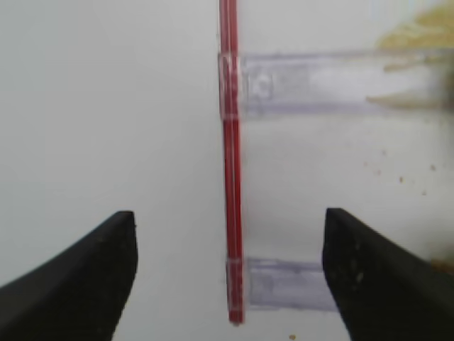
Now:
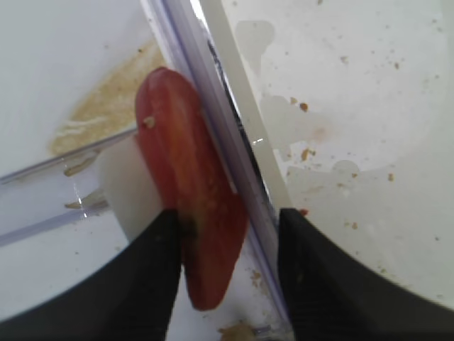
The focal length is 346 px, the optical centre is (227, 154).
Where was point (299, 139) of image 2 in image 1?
out of view
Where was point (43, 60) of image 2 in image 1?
out of view
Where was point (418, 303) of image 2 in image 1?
on the gripper
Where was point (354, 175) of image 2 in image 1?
out of view
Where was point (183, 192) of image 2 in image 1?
out of view
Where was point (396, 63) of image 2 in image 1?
out of view
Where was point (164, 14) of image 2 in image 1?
out of view
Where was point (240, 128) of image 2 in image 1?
out of view
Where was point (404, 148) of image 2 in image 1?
out of view
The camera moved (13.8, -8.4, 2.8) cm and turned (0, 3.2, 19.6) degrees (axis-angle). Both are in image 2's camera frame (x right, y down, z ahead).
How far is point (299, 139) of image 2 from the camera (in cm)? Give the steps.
Same point in image 1: out of view, so can't triangulate
Estimated depth ≈ 16.9 cm
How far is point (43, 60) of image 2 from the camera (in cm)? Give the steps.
Same point in image 1: out of view, so can't triangulate
Estimated depth ≈ 16.1 cm
